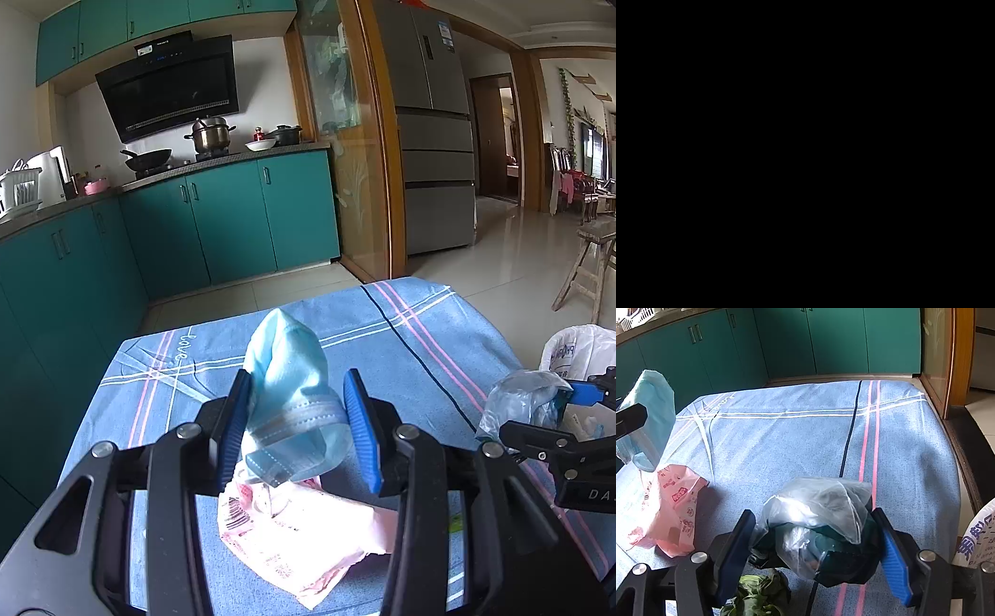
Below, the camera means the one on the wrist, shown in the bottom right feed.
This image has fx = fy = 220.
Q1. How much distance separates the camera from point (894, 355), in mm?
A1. Roughly 1465 mm

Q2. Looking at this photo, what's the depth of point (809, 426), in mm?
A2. Roughly 315 mm

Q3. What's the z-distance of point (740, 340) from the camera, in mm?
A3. Roughly 1366 mm

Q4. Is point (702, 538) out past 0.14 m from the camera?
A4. Yes

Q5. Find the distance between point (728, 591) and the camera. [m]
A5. Roughly 0.070 m

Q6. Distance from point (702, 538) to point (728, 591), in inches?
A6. Roughly 5.9 in

